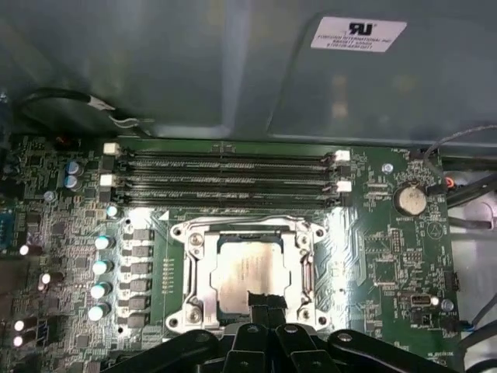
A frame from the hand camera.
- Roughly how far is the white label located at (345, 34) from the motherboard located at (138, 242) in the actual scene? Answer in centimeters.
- Approximately 16.3 centimeters
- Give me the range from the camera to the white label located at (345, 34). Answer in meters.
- Approximately 0.111 meters
